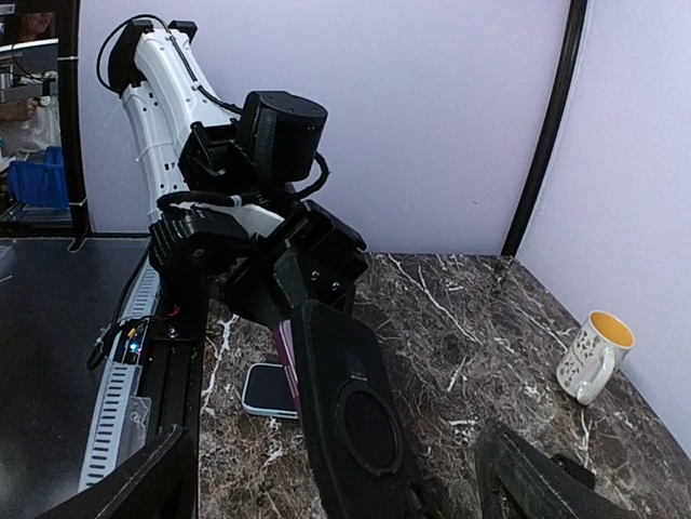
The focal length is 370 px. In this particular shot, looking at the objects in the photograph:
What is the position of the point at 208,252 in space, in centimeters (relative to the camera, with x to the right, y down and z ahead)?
(-7.0, -0.4, 19.7)

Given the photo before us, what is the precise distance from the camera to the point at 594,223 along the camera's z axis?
64.6 centimetres

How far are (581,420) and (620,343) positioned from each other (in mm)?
128

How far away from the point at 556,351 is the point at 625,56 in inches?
24.09

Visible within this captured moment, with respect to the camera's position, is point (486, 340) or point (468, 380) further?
point (486, 340)

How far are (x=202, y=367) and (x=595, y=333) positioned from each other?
537 millimetres

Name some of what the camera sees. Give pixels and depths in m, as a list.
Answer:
- black case [352, 416]: 0.168 m

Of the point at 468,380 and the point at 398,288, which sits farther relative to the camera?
the point at 398,288

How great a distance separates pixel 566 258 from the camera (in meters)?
0.724

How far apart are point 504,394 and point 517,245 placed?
1.755 feet

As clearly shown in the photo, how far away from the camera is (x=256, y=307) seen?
0.239 m

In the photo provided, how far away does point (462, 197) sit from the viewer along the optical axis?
0.810 meters

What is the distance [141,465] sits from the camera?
6.9cm

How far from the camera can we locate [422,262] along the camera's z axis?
76.1 centimetres

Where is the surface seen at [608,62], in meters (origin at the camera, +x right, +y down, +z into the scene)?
(0.581, -0.421, 0.558)

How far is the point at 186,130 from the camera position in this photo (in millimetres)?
329

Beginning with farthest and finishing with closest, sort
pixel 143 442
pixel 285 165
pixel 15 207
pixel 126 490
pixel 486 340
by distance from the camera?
pixel 15 207, pixel 486 340, pixel 143 442, pixel 285 165, pixel 126 490

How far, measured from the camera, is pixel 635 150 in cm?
53.1
